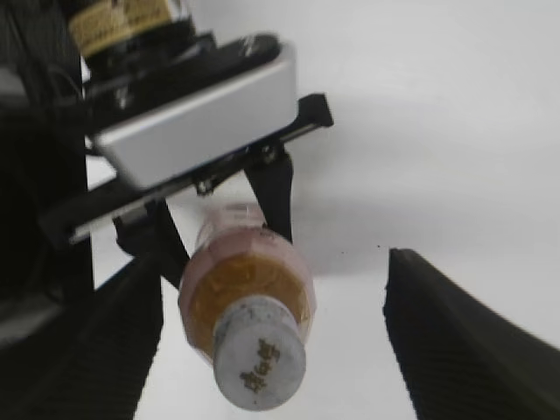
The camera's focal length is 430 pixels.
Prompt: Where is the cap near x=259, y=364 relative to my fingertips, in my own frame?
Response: Left by 6mm, down by 30mm, back by 0mm

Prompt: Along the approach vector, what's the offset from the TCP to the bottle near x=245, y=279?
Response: 42mm

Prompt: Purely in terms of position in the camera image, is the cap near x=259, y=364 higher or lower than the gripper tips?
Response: Lower

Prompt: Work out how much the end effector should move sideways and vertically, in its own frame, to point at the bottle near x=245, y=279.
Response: Left by 12mm, down by 28mm

